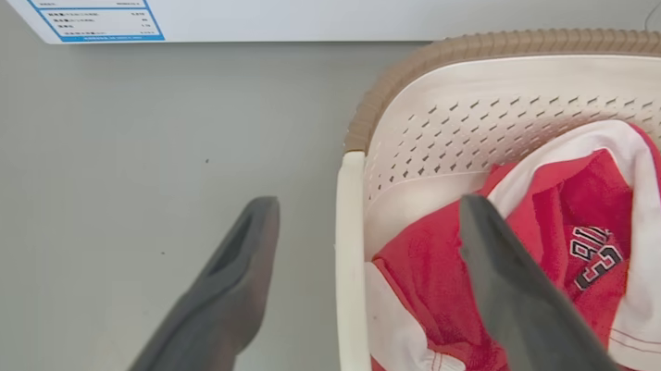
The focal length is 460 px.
distance camera the spot at pixel column 91, row 148
Answer:
13.6 inches.
So how far away from us is the spot at pixel column 330, row 167 in this picture?
Answer:
Close to 13.6 inches.
what's the real distance the spot at pixel column 330, row 167 to the spot at pixel column 293, row 166
Answer:
roughly 1.1 inches
How far does the camera sit from the spot at pixel column 576, row 51?
Answer:
9.0 inches.
is the spot at pixel column 164, row 33 behind the spot at pixel column 585, row 191 depth-wise
Answer:
yes
The spot at pixel column 293, row 166 is how far from the camera?
Answer:
Looks like 13.6 inches.
Estimate, in the real 3D scene, the distance from the spot at pixel column 164, row 33 to the spot at pixel column 576, row 51.
Answer:
approx 10.8 inches
In three-dimensional space, how far apart are the spot at pixel column 91, row 148 and the spot at pixel column 585, row 191?
Answer:
Around 13.7 inches.
